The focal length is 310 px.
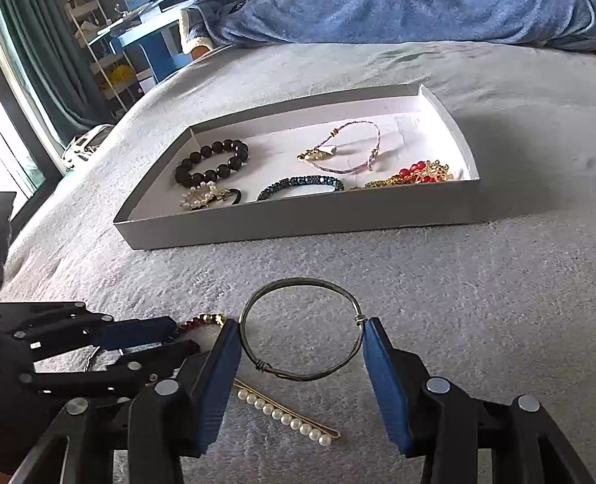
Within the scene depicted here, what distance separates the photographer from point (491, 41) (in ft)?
1.933

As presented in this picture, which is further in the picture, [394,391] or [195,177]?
[195,177]

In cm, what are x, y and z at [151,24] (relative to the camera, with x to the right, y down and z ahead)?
(-74.5, -112.0, 118.9)

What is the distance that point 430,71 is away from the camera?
0.435 m

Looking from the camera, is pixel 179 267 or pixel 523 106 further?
pixel 523 106

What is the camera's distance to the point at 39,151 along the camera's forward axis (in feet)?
4.951

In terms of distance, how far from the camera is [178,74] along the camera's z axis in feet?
2.411

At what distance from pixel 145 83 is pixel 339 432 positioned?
2.238 meters

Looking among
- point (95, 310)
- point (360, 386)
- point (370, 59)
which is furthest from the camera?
point (370, 59)

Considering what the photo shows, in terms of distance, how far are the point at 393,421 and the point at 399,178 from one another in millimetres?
197

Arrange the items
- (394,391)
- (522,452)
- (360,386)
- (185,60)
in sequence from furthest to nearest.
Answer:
(185,60)
(360,386)
(394,391)
(522,452)

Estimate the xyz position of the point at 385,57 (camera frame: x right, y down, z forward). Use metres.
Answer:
(0.172, -0.366, 0.527)

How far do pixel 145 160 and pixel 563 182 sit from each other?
1.739ft

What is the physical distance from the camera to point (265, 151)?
337 millimetres

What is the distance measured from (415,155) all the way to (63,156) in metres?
1.927

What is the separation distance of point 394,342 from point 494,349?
56mm

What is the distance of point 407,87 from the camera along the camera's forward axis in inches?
12.09

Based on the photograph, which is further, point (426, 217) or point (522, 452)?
point (426, 217)

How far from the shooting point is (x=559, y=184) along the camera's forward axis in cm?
20.0

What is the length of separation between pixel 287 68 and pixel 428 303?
60.3cm

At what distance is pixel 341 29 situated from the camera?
76.0 cm

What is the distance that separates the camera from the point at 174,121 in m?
0.530

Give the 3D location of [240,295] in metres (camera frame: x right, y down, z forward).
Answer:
(-0.038, 0.036, 0.205)
